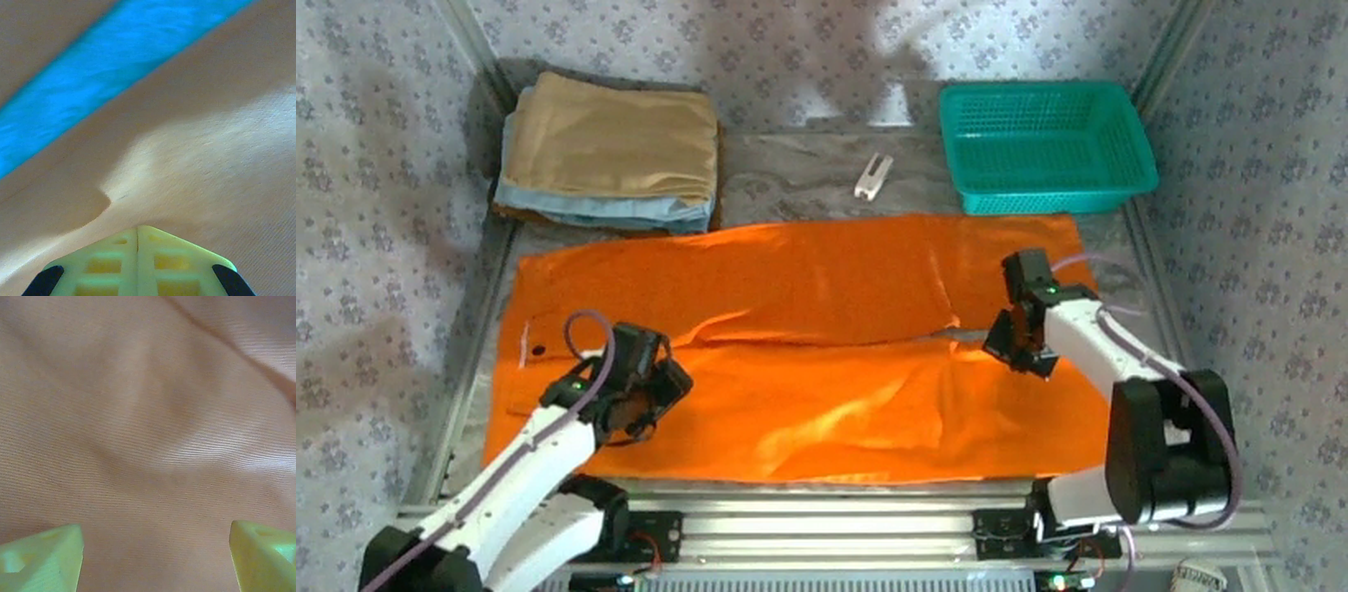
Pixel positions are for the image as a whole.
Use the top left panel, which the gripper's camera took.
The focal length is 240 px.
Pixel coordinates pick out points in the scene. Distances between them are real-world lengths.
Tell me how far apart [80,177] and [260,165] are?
74 mm

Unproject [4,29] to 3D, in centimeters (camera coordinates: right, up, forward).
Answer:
(-5.3, 4.4, 8.5)

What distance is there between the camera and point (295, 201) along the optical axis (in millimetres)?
102

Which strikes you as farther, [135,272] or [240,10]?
[240,10]

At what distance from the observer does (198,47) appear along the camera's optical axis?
0.086m

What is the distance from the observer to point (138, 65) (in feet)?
0.289

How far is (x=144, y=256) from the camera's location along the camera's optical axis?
0.225 feet

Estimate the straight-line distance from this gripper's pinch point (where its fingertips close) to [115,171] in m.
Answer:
0.028

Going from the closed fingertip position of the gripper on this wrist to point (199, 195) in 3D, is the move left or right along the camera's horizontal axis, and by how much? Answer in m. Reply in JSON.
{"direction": "right", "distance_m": 0.026}

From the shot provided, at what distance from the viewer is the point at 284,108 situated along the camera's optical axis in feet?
0.302

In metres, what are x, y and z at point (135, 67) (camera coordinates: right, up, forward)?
(-0.004, 0.030, 0.088)

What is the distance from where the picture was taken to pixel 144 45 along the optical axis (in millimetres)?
86

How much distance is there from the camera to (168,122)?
0.307 feet

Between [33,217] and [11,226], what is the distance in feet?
0.039

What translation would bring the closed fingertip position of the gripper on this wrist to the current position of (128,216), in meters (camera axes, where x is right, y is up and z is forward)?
(-0.004, 0.006, 0.011)

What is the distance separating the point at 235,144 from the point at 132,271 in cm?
6.1

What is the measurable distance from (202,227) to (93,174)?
53 millimetres

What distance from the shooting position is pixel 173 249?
7.3 centimetres

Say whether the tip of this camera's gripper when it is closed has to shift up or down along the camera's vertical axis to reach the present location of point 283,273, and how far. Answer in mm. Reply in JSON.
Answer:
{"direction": "down", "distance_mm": 21}

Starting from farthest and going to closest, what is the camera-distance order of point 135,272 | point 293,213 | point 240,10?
point 293,213, point 240,10, point 135,272

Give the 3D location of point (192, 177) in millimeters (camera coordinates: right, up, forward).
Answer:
(18, -12, 100)

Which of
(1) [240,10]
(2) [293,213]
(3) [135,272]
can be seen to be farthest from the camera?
(2) [293,213]

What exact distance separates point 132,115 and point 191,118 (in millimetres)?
23

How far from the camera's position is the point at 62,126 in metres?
0.094

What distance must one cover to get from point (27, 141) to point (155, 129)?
52 mm

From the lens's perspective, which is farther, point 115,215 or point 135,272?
point 115,215

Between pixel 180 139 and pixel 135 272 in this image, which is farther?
pixel 180 139
